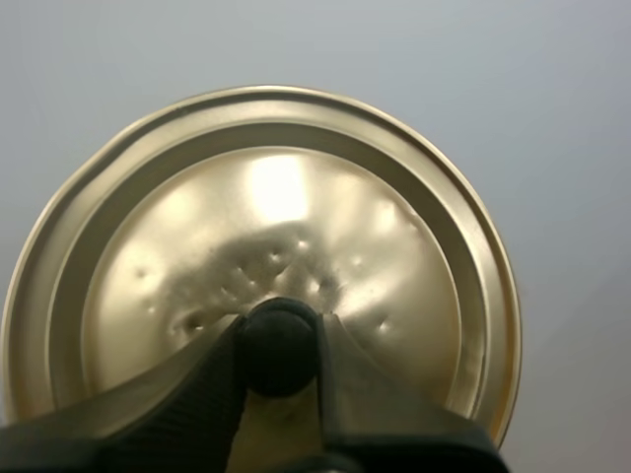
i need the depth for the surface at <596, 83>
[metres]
It's about 0.351 m away.
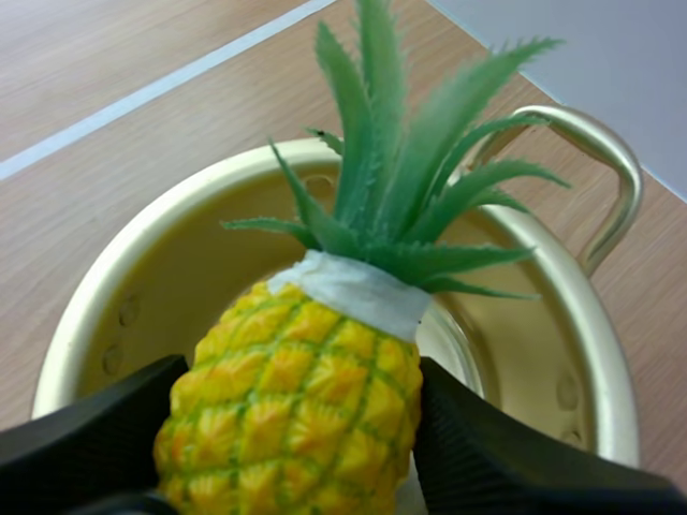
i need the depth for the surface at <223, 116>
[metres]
It's about 0.243 m away.
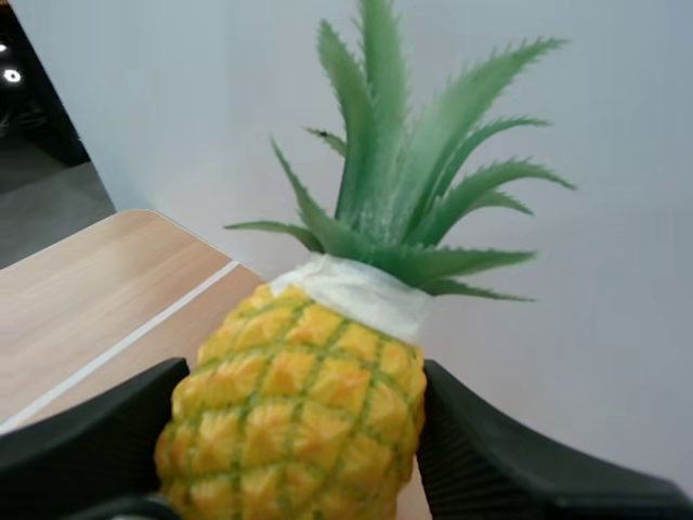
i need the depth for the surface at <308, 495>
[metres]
It's about 0.073 m away.
